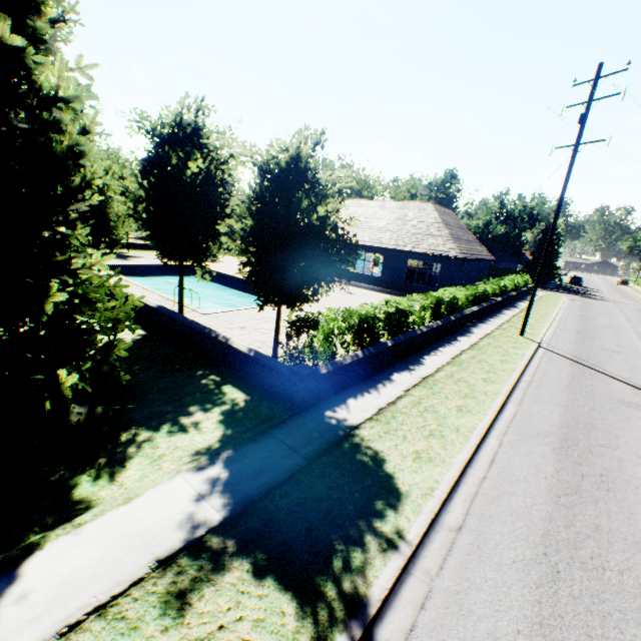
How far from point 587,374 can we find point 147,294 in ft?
64.9

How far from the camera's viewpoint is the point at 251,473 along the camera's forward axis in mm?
5320

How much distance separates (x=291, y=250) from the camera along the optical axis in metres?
7.77

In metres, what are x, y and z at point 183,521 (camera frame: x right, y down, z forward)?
(-1.85, 2.72, 4.34)

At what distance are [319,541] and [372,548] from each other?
699mm

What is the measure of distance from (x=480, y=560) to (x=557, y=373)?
10313 millimetres

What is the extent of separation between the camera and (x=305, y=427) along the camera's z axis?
675 cm

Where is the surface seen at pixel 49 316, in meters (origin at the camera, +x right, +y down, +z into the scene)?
(-4.29, -0.06, 5.07)

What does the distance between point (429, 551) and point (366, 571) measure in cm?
107

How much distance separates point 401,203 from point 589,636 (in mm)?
31396

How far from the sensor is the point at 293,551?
13.5 ft

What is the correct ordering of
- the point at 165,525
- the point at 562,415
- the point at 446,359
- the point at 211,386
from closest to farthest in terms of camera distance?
the point at 165,525, the point at 211,386, the point at 562,415, the point at 446,359

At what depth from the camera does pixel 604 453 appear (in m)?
7.25

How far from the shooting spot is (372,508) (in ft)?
16.1

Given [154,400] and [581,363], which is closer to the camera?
[154,400]

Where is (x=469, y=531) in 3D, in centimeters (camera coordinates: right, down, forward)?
(225, 318, 484)

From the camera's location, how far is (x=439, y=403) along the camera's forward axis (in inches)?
332

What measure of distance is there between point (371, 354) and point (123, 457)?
6533 millimetres

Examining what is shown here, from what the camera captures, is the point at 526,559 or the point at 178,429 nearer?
the point at 526,559

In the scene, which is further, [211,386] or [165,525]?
[211,386]

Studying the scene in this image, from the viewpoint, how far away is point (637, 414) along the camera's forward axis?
9.41 metres

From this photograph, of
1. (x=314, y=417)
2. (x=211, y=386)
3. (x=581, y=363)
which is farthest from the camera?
(x=581, y=363)

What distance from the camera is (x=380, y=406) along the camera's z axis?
26.1ft
